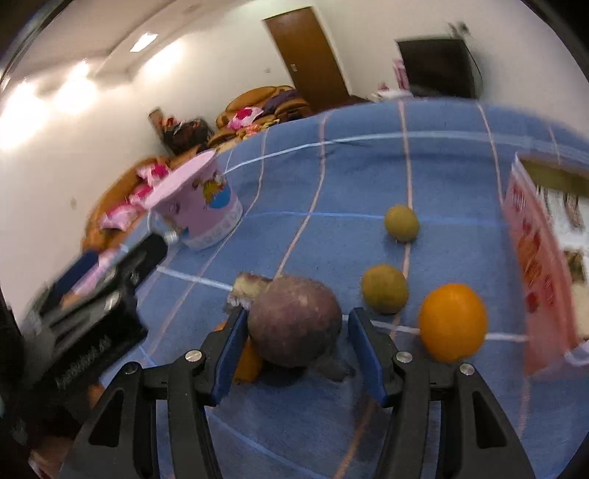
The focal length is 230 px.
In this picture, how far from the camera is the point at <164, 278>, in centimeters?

About 23.7 cm.

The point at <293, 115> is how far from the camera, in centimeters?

About 264.1 cm.

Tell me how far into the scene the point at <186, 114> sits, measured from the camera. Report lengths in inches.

About 126.3 in.

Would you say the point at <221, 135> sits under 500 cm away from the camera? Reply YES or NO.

YES.

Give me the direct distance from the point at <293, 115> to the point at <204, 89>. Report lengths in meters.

About 1.903 m.

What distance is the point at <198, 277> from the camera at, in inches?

About 8.2 in.

